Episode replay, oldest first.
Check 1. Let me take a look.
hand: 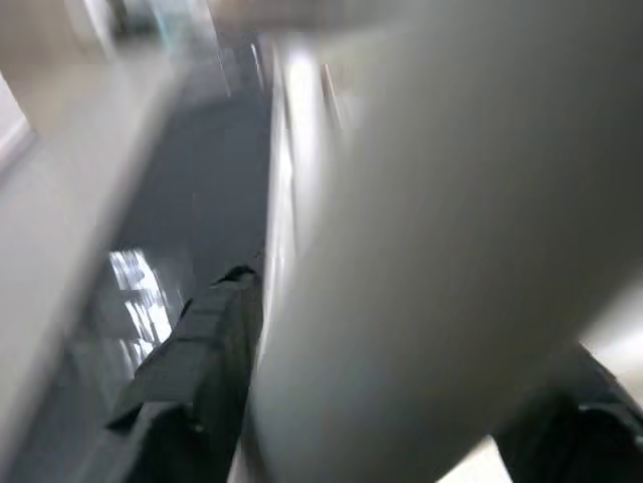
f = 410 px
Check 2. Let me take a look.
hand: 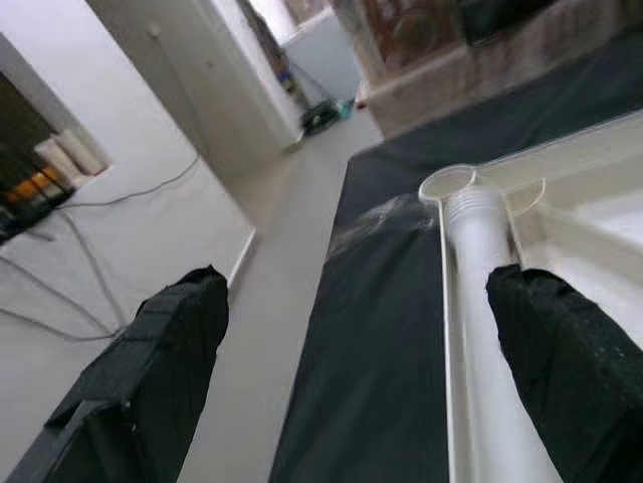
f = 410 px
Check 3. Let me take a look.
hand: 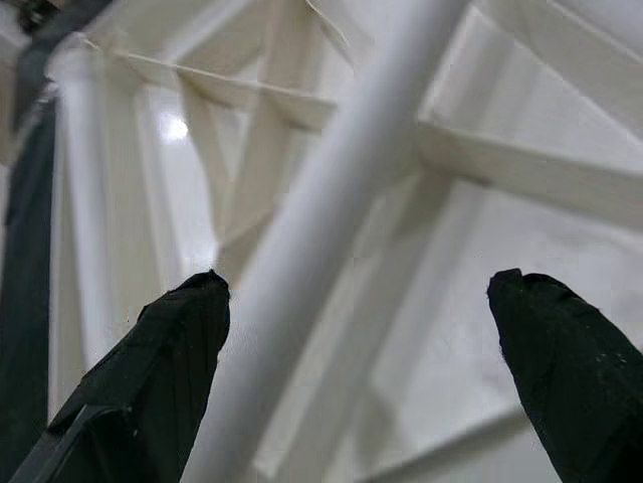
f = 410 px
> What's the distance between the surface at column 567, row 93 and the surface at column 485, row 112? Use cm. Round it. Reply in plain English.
Looks like 3 cm.
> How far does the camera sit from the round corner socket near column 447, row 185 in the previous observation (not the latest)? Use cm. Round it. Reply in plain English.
It's about 38 cm away.
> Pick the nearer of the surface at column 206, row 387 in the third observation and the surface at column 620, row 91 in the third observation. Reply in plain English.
The surface at column 206, row 387 in the third observation is closest.
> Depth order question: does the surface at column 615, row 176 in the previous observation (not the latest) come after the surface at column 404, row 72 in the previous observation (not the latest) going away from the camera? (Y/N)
N.
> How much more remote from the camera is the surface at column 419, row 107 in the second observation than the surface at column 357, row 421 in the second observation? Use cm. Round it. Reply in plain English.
64 cm, approximately.
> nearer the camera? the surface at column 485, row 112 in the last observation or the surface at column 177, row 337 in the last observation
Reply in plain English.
The surface at column 177, row 337 in the last observation.
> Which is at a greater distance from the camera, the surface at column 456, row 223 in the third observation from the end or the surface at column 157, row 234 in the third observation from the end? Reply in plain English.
I think the surface at column 157, row 234 in the third observation from the end.
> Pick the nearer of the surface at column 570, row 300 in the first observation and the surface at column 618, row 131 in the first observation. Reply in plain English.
I'd say the surface at column 618, row 131 in the first observation.
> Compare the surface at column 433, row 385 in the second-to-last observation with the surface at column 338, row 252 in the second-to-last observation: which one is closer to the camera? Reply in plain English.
The surface at column 433, row 385 in the second-to-last observation sits closer.
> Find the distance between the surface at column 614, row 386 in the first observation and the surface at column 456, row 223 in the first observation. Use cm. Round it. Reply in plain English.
Around 4 cm.
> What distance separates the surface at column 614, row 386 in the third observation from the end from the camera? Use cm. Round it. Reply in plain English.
About 8 cm from the camera.
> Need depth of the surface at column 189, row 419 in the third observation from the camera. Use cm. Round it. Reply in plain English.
It's about 8 cm away.
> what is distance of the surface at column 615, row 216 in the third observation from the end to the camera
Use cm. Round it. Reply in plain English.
I'd estimate 8 cm.
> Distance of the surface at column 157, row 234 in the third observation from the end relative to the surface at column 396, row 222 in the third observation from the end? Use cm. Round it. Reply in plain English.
Close to 25 cm.
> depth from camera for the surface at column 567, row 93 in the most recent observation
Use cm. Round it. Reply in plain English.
Around 16 cm.
